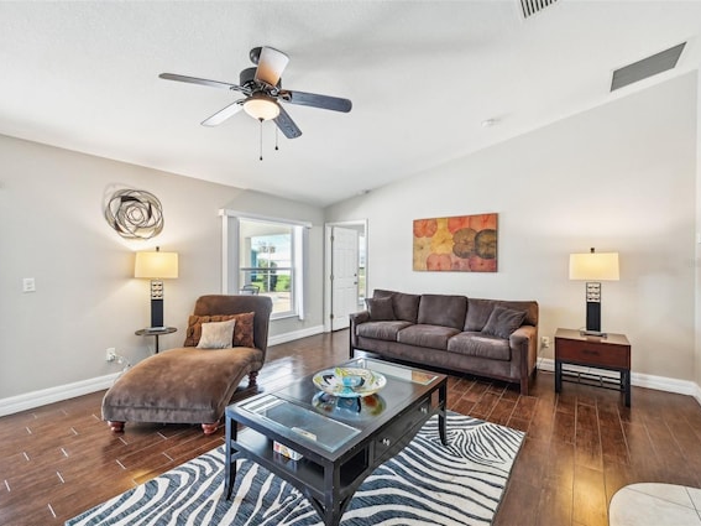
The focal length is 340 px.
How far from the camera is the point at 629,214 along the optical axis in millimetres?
3729

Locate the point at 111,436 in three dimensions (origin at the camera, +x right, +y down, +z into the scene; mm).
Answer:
(-1780, 1286, 2398)

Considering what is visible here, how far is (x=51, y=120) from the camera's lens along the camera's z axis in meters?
2.55

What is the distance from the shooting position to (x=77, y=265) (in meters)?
3.10

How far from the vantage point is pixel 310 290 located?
19.1 feet

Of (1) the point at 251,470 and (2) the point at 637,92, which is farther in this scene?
(2) the point at 637,92

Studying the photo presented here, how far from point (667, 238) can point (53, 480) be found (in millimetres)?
5427

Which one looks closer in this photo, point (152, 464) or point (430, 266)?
point (152, 464)

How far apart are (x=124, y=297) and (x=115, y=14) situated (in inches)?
106

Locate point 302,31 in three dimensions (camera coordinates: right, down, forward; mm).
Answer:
(-296, -1382, 1994)

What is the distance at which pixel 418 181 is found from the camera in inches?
202

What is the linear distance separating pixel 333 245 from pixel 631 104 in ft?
14.2

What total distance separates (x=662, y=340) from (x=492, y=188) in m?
2.38

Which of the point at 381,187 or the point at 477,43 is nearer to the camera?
the point at 477,43

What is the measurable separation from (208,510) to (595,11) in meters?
3.79

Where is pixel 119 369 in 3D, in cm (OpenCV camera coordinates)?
(-245, 112, 341)

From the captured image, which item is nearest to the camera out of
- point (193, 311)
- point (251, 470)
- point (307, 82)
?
point (251, 470)

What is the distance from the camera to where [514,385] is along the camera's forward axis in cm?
363

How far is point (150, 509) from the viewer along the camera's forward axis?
170 cm

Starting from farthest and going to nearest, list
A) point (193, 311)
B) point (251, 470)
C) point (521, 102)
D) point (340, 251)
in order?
point (340, 251) → point (193, 311) → point (521, 102) → point (251, 470)

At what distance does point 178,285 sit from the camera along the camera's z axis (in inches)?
154

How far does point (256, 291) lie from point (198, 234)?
1.30 m

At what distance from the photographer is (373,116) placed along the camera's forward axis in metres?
3.21
